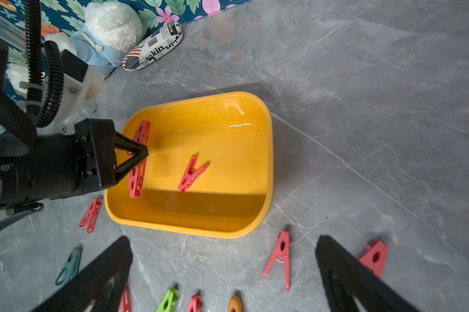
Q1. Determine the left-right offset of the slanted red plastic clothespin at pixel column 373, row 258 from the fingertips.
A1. 0.16 m right

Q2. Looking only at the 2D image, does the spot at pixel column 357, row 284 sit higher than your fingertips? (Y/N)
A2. N

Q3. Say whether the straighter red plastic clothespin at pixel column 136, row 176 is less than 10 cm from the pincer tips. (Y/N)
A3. N

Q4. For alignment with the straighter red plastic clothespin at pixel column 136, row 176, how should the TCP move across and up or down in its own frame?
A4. 0.11 m left; 0.07 m down

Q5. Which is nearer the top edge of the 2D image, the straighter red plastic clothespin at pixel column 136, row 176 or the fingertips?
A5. the straighter red plastic clothespin at pixel column 136, row 176

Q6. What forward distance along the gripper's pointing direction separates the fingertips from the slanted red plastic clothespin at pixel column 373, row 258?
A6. 0.06 m

